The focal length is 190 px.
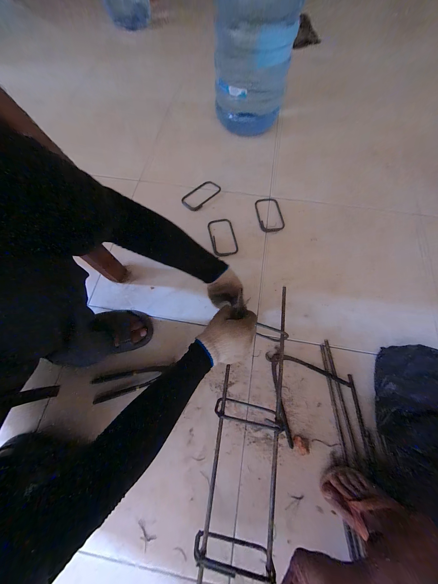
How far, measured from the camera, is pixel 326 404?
47.4cm

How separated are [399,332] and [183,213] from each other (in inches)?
29.77

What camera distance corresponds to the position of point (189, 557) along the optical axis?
0.381 m

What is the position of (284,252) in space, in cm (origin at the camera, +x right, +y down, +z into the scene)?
(21.3, -12.8, 61.9)

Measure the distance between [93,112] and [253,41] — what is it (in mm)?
1004

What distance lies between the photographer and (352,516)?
1.220 ft

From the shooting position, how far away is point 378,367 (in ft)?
1.634

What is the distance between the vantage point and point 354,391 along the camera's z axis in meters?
0.472

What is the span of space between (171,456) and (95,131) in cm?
171.7

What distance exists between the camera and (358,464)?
412 mm

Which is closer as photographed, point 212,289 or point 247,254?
point 212,289

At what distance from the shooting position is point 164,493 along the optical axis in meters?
0.425

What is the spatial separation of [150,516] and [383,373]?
25.23 inches

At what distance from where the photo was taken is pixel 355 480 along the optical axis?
39.7 cm

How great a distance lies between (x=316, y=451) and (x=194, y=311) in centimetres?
44.6

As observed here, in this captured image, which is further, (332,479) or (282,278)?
(282,278)

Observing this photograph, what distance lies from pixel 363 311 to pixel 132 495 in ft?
2.412

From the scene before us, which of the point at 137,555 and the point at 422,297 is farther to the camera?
the point at 422,297

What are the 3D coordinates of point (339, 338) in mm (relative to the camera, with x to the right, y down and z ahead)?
(335, 129, 529)

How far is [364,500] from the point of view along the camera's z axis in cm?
37.6

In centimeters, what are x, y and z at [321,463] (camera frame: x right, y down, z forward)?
(23.0, 38.6, 42.6)
